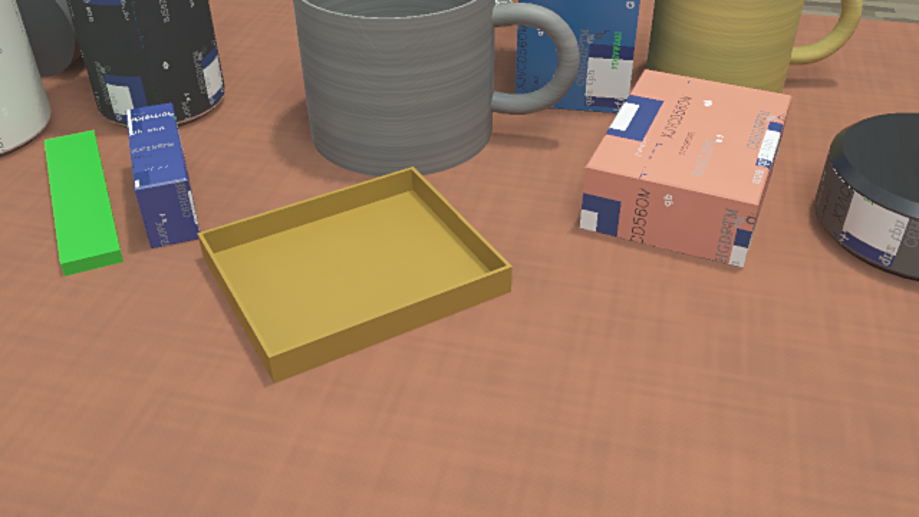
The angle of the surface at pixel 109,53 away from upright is 0 deg.
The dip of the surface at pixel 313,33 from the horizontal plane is 90 deg.
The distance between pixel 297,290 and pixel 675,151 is 167 millimetres.
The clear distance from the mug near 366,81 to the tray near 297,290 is 11 millimetres.
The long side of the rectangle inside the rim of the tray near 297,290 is 97 millimetres.
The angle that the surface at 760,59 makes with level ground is 90 deg.
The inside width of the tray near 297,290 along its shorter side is 81 millimetres.
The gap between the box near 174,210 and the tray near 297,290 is 13 millimetres.
